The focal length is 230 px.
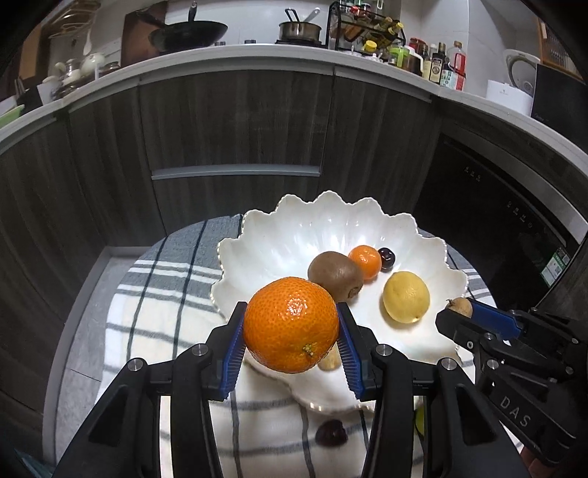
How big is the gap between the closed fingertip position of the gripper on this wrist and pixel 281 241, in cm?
17.0

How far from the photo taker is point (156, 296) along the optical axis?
24.4 cm

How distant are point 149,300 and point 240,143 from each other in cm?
55.1

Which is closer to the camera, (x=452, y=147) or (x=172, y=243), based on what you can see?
(x=172, y=243)

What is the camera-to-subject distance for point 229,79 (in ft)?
1.58

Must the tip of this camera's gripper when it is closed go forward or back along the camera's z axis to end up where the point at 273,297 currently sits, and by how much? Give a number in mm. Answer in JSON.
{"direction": "back", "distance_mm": 39}

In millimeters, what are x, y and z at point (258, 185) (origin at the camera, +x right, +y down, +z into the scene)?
(-109, -214, 725)

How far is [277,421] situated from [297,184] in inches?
27.09

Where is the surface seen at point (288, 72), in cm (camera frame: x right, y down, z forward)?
(-0.9, -49.4, 48.6)

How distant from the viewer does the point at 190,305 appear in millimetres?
243

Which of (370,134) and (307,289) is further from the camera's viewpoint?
(370,134)

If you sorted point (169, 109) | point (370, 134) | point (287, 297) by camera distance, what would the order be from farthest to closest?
point (370, 134) → point (169, 109) → point (287, 297)

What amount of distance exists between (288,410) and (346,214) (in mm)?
263

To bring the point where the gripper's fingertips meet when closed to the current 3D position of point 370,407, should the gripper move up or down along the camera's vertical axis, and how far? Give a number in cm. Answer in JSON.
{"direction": "down", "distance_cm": 7.8}

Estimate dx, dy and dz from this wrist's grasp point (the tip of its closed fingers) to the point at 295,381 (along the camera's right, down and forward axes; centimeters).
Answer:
(0.3, 6.9, 2.7)

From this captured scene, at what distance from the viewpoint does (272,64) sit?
0.47m

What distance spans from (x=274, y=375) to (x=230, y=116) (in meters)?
0.66

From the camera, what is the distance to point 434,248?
260 mm

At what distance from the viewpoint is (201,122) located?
55.9cm

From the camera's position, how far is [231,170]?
26.69 inches

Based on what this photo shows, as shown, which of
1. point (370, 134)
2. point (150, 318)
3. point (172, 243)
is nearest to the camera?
point (150, 318)

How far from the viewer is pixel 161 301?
9.43 inches

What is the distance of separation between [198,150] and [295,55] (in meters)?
0.41

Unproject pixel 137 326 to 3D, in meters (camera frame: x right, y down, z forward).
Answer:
(-0.180, 0.089, 0.208)

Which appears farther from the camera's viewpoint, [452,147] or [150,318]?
[452,147]

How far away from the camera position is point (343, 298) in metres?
0.23

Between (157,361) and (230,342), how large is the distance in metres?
0.17
